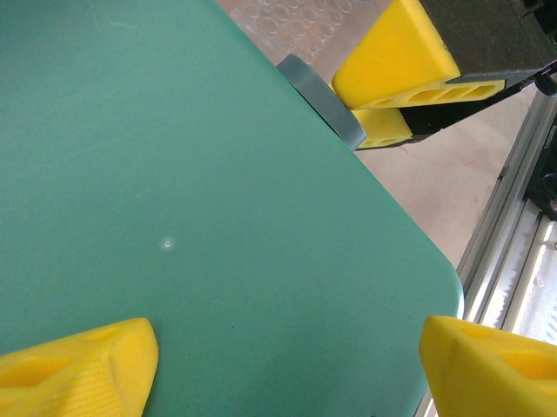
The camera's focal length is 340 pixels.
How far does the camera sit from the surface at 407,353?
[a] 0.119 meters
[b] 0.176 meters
a
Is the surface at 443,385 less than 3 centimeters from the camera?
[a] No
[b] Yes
a
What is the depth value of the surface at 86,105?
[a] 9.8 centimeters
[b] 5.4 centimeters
a
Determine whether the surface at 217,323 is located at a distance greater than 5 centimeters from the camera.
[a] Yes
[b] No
a
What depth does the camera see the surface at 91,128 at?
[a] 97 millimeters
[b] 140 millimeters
a
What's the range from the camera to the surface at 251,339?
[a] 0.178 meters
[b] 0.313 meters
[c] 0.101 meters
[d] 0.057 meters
c
